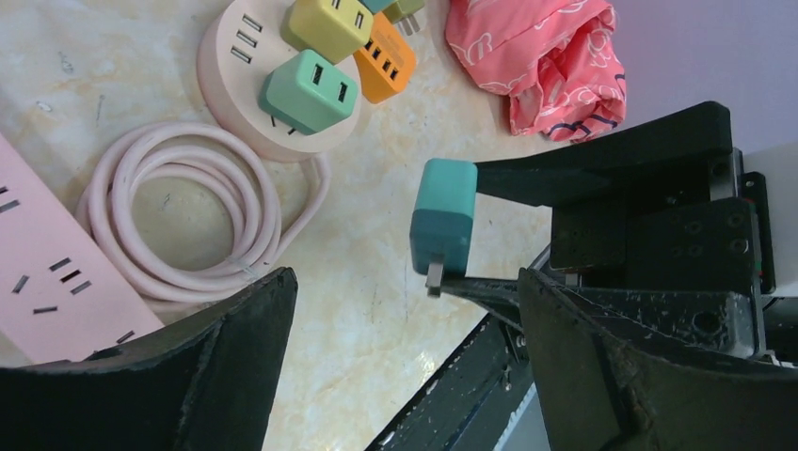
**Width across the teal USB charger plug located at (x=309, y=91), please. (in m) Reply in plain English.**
0.046 m wide.

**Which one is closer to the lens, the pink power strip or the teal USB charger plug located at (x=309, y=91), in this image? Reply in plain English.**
Closer: the pink power strip

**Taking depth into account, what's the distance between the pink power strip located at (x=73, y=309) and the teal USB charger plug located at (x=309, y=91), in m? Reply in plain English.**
That's roughly 0.150 m.

